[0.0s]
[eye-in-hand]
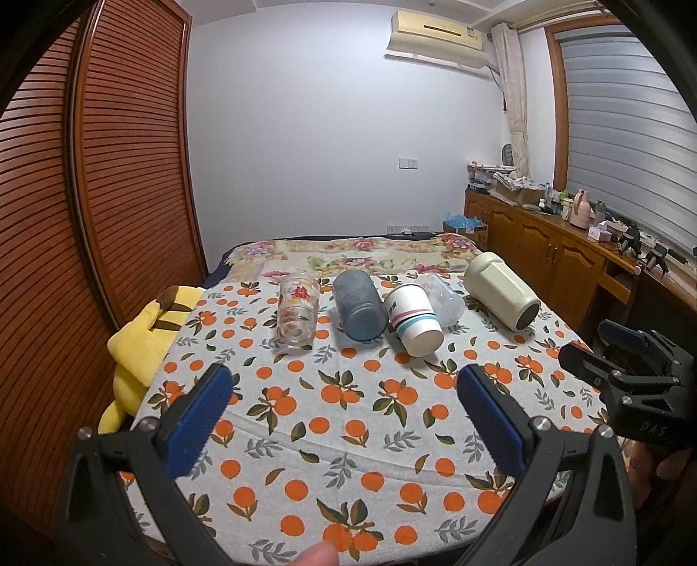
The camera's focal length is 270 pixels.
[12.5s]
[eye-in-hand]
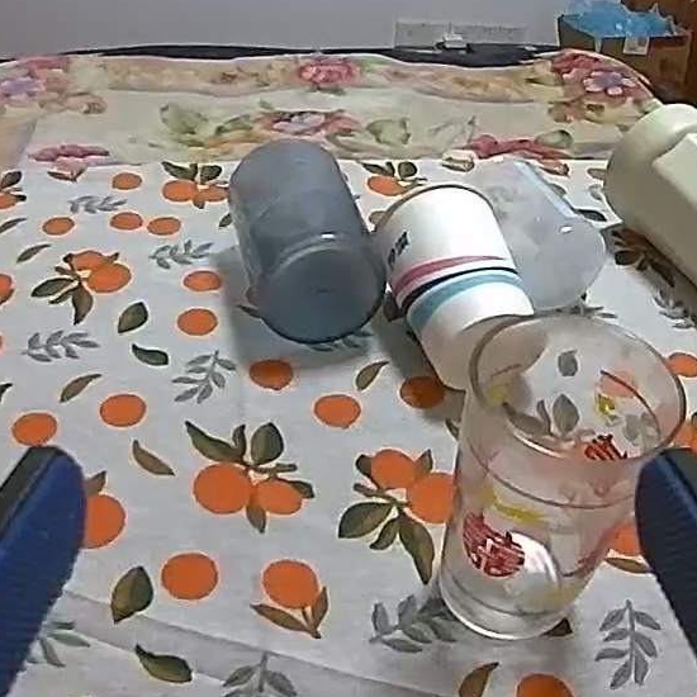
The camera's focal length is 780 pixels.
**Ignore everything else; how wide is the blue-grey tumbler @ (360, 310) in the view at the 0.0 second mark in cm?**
6.4 cm

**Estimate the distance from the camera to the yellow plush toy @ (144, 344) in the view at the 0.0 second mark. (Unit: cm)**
43.6 cm

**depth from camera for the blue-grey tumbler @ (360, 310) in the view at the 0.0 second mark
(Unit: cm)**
34.6 cm

